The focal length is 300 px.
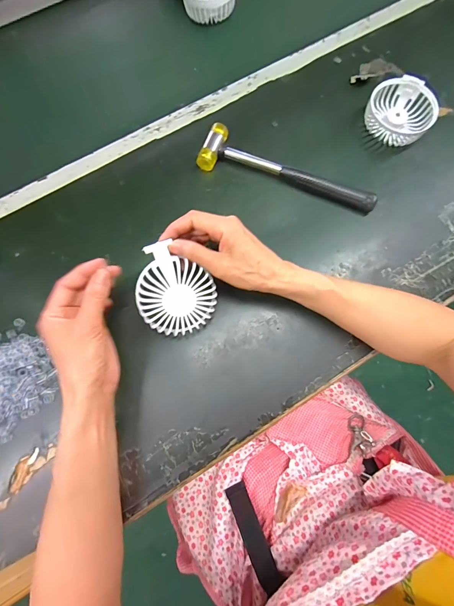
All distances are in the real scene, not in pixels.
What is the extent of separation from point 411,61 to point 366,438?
1.858 ft

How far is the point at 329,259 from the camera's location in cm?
39.5

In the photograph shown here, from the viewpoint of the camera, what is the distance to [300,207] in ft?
1.323

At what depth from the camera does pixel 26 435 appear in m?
0.334

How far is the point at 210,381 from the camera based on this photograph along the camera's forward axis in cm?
35.4

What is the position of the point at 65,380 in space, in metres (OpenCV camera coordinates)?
(-0.143, 0.069, 0.269)

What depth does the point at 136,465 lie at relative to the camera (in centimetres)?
33.0

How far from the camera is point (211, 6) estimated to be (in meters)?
0.503

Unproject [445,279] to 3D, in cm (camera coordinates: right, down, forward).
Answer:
(27.7, -2.9, 38.5)

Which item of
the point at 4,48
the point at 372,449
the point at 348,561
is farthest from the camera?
the point at 4,48

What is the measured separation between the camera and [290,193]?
0.405 metres

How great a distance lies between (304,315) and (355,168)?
23.2 cm

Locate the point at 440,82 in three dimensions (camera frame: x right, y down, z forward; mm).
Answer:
(326, -337, 463)

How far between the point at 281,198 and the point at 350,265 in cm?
12.7

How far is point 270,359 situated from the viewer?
1.183ft

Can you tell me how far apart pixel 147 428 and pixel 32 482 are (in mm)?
131

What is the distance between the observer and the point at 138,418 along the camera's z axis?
1.122 ft

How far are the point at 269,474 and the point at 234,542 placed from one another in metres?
0.088

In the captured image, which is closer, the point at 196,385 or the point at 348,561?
the point at 348,561

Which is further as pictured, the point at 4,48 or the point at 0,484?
the point at 4,48

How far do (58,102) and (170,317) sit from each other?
0.696 meters

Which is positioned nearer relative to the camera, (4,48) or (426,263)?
(426,263)

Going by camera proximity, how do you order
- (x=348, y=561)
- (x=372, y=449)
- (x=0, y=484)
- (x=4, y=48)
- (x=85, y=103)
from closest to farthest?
(x=348, y=561) < (x=0, y=484) < (x=372, y=449) < (x=4, y=48) < (x=85, y=103)
